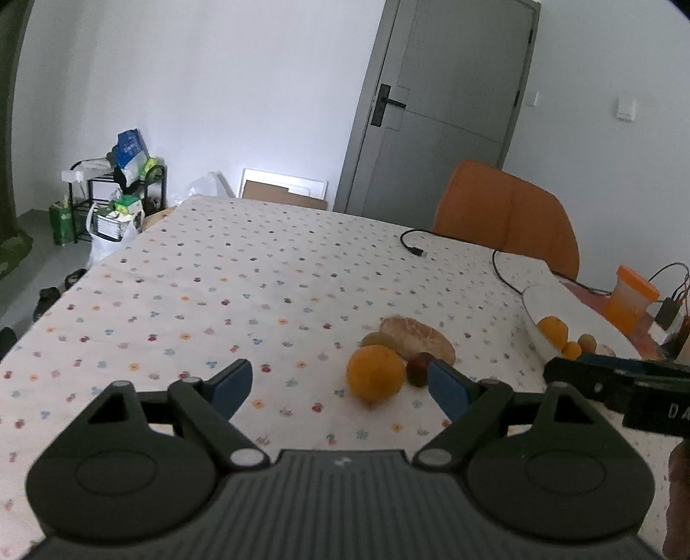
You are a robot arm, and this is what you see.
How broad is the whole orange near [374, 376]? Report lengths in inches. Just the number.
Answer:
1.5
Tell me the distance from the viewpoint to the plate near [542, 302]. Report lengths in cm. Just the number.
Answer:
34.7
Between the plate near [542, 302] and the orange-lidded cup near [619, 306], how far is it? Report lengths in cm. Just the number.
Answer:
23.4
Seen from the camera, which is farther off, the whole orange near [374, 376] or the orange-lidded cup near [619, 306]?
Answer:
orange-lidded cup
